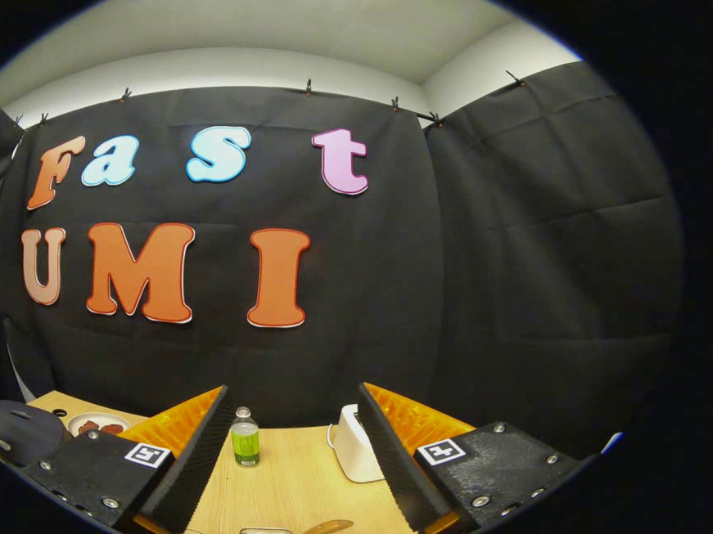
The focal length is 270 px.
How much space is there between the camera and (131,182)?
1.646 feet

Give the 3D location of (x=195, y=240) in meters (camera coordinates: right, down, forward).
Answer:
(-0.407, -0.083, 0.575)

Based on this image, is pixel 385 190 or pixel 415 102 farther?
pixel 415 102

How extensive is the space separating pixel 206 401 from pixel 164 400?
69.5cm

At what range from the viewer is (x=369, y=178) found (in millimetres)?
787

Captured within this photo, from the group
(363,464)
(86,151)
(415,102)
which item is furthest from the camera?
(415,102)

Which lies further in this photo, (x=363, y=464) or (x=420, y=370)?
(x=420, y=370)

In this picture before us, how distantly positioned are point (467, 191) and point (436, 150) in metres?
0.27

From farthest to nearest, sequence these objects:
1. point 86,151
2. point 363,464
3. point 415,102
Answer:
point 415,102, point 86,151, point 363,464

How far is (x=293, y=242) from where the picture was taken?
665 mm

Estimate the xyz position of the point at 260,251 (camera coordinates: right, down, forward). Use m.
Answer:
(-0.242, -0.046, 0.633)

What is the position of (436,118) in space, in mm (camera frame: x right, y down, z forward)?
(408, -735, 967)

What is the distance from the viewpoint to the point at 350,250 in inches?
28.47

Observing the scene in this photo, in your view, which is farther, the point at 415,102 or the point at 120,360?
the point at 415,102

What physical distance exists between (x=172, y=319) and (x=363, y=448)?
1.869ft

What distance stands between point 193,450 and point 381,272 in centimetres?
70.5

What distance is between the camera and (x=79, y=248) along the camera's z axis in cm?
42.0

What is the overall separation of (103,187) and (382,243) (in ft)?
2.83

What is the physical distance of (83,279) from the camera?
43.0 cm

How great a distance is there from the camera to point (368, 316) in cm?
71.9

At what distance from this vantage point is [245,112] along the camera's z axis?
0.66 m

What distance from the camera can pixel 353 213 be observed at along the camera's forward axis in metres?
0.74

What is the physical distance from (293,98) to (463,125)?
64.7 cm
